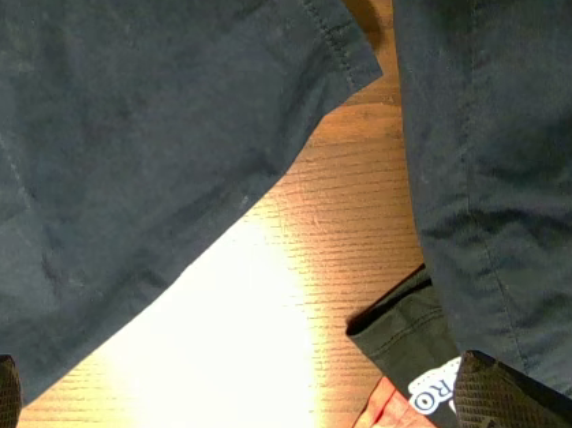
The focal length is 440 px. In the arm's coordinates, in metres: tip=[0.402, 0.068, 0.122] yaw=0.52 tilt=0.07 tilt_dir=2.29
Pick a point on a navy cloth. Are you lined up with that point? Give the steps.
Navy cloth: pixel (53, 127)
Going straight down, the gripper lands at: (238, 206)
Error right in the picture ≈ -0.087 m
Error up in the picture ≈ 0.038 m
Picture right, in the arm's axes = (cos(yaw), sin(yaw)) = (cos(0.52), sin(0.52)) = (0.868, 0.497)
Picture up, in the arm's axes = (-sin(yaw), cos(yaw)) = (-0.497, 0.868)
Move = error right · picture right + error up · picture up = -0.087 · (0.868, 0.497) + 0.038 · (-0.497, 0.868) = (-0.094, -0.010) m
Target = tip + move = (0.402, 0.068) + (-0.094, -0.010) = (0.308, 0.058) m
Distance to move = √((-0.094)² + (-0.010)²) = 0.095 m
Lined up (within 0.02 m)? 0.095 ≥ 0.02, so no
